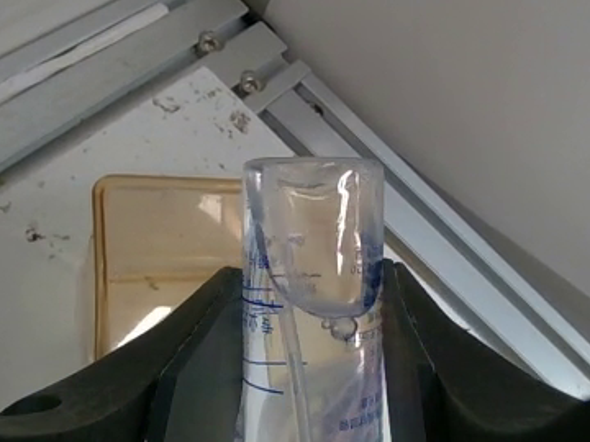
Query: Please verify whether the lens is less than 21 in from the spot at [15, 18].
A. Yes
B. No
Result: A. Yes
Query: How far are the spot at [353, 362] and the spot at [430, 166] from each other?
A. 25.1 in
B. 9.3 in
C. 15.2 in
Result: B. 9.3 in
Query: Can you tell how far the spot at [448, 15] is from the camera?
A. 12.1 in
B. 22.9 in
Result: A. 12.1 in
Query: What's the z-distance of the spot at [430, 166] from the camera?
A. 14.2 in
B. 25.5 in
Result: A. 14.2 in
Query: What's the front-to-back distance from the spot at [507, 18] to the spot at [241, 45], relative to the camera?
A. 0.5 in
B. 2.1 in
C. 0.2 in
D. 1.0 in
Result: B. 2.1 in
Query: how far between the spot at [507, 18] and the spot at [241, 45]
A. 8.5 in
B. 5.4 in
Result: B. 5.4 in
